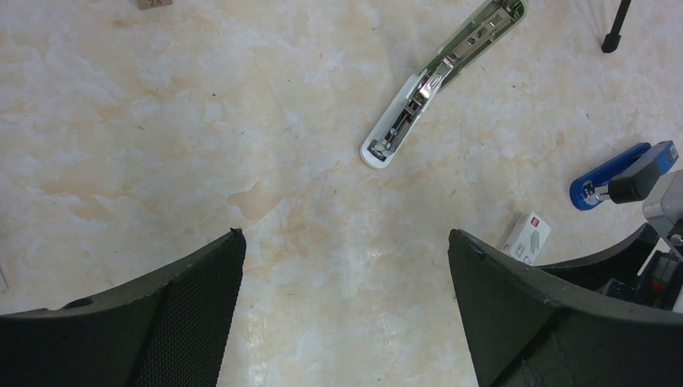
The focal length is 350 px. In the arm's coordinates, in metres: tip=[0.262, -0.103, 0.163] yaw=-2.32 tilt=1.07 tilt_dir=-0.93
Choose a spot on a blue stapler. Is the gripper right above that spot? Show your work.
Blue stapler: pixel (619, 181)
Spot straight below the gripper: (290, 246)
Gap right in the picture ~ 0.326 m
Gap up in the picture ~ 0.066 m
Picture right, in the arm's axes = (cos(yaw), sin(yaw)) = (cos(-2.32), sin(-2.32)) = (-0.681, -0.732)
Picture up, in the arm's axes = (-sin(yaw), cos(yaw)) = (0.732, -0.681)
Move = gap right * picture right + gap up * picture up = 0.326 * (-0.681, -0.732) + 0.066 * (0.732, -0.681) = (-0.174, -0.284) m
Target = tip + move = (0.262, -0.103) + (-0.174, -0.284) = (0.088, -0.387) m
Distance to move = sqrt((-0.174)**2 + (-0.284)**2) = 0.333 m
Lined up (within 0.02 m)? 0.333 >= 0.02, so no
